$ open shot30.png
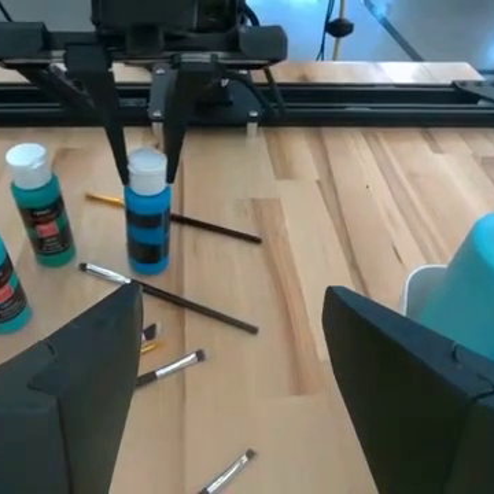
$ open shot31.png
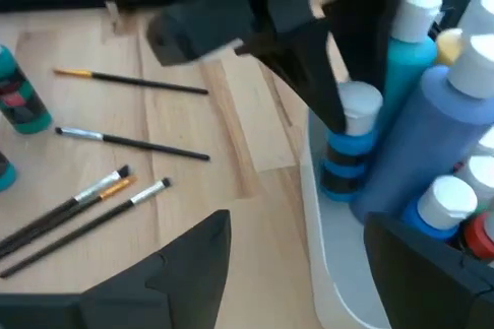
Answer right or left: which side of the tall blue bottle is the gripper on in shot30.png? right
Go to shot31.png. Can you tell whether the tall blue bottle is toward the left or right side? right
